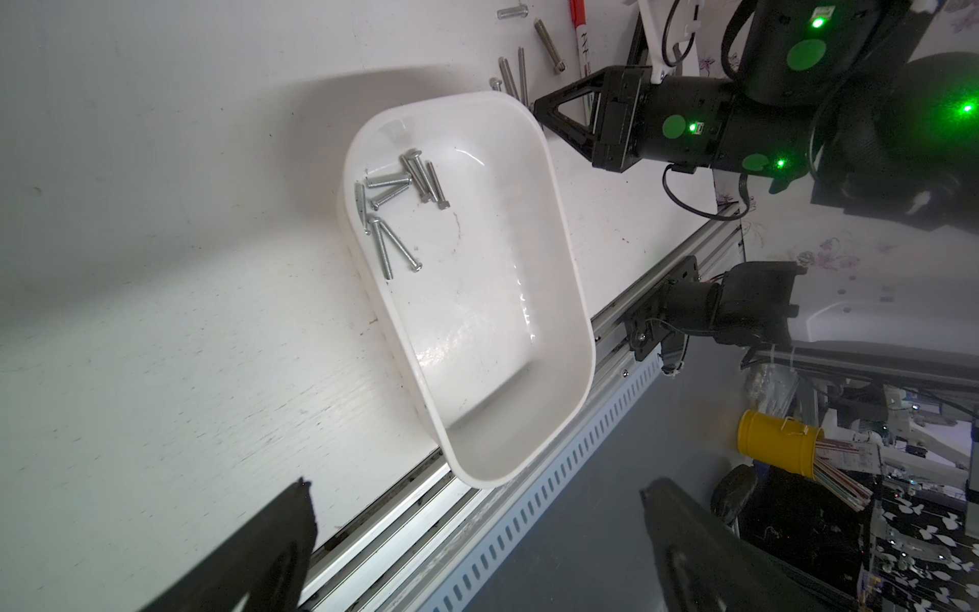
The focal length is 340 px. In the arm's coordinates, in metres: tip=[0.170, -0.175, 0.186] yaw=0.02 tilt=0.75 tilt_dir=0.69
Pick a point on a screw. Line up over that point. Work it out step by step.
Screw: at (413, 262)
Spot straight below the gripper: (334, 372)
Error right in the image ≈ 0.055 m
Error up in the image ≈ 0.072 m
Image right, in the arm's axes = (cos(yaw), sin(yaw)) = (cos(0.02), sin(0.02)) = (1.000, 0.020)
Image up, in the arm's axes = (-sin(yaw), cos(yaw)) = (-0.020, 1.000)
Move = error right × image right + error up × image up = 0.055 × (1.000, 0.020) + 0.072 × (-0.020, 1.000) = (0.054, 0.073) m
Target = tip + move = (0.170, -0.175) + (0.054, 0.073) = (0.224, -0.102) m
Distance to move = √(0.054² + 0.073²) = 0.091 m
Already lined up (within 0.02 m)? 0.091 ≥ 0.02, so no
